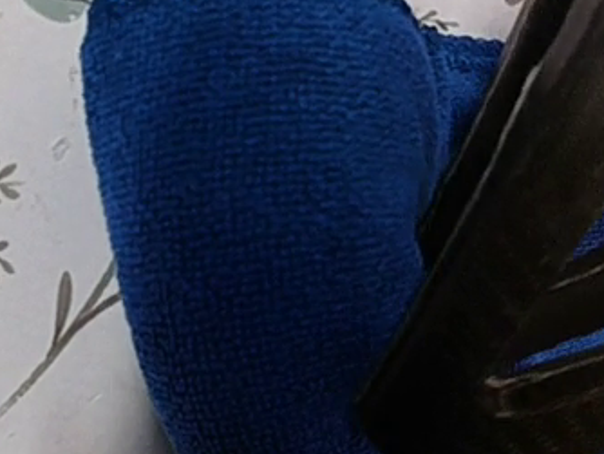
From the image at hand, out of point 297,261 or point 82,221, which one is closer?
point 297,261

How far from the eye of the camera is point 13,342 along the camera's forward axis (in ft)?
0.301

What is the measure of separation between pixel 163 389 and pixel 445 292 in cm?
3.7

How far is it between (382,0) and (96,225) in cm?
5.7

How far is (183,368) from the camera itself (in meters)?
0.073

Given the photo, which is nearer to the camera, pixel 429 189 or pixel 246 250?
pixel 246 250

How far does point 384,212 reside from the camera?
76 millimetres

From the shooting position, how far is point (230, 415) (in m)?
0.073

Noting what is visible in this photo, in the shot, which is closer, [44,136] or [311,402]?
[311,402]

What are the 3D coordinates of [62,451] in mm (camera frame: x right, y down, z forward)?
(-40, 39, 95)

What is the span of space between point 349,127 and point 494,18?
82 mm

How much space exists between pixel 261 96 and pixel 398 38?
2.4 centimetres

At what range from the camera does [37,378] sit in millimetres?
94

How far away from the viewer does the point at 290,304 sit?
0.071 meters

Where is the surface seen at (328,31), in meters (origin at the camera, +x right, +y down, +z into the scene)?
(0.003, -0.023, 0.072)

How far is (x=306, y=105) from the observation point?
0.070 m

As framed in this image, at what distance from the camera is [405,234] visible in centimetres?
8.0

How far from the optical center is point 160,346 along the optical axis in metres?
0.073

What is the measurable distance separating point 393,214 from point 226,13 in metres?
0.032

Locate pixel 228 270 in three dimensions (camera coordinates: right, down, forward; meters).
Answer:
(-0.008, 0.005, 0.071)

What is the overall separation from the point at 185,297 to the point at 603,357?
48mm
